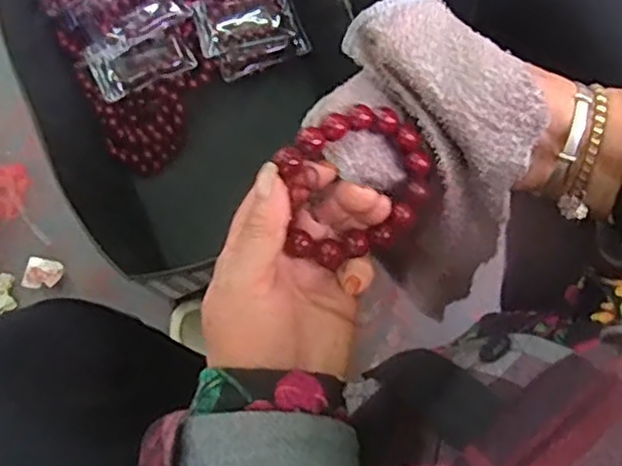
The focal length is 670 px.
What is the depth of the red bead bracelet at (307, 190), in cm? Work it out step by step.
Edge pixels: (356, 104), (355, 259)
True span ≈ 7.9 cm
Span in the image = √((356 - 355)² + (259 - 104)²) = 155 px
Distance = focal length × true span / span in the image = 670 × 7.9 / 155 = 34.1 cm
